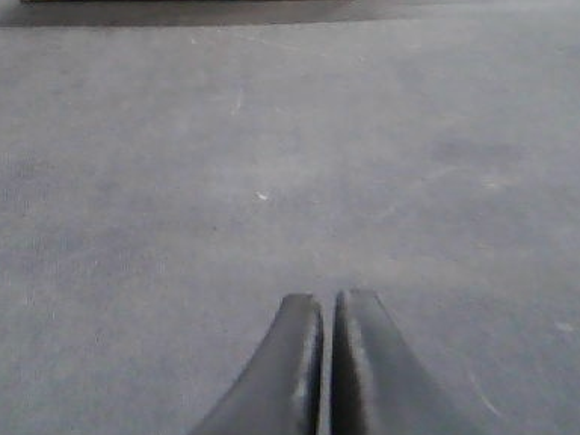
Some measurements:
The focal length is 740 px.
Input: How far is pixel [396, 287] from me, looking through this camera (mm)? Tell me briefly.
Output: Along the camera's viewing axis, pixel [396, 287] is 411 mm out.
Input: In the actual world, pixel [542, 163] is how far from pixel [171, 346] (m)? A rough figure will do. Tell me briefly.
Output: The estimated distance from pixel [171, 346] to pixel [542, 163] is 0.30 m.
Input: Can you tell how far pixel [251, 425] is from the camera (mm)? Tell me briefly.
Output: From the lens, pixel [251, 425] is about 81 mm away.
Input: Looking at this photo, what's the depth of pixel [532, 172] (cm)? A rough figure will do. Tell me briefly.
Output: Looking through the camera, pixel [532, 172] is about 52 cm away.
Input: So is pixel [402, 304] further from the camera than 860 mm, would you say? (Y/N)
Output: N.
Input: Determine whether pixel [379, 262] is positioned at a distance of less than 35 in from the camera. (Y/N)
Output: Y.
